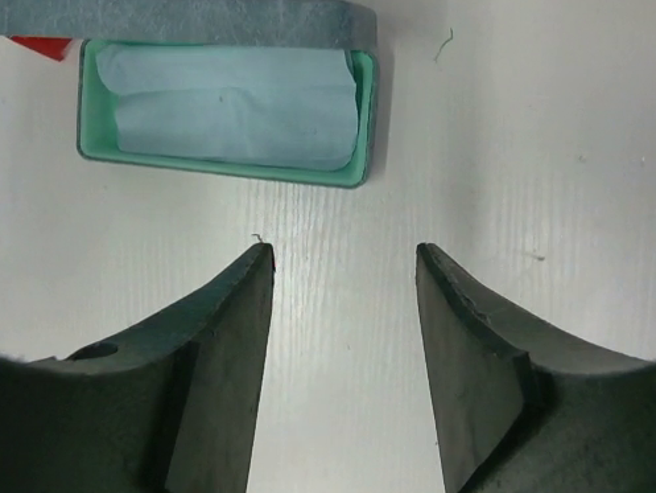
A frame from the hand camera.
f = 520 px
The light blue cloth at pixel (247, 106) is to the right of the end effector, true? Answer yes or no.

No

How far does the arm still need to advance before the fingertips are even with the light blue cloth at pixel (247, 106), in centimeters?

Roughly 12.5 cm

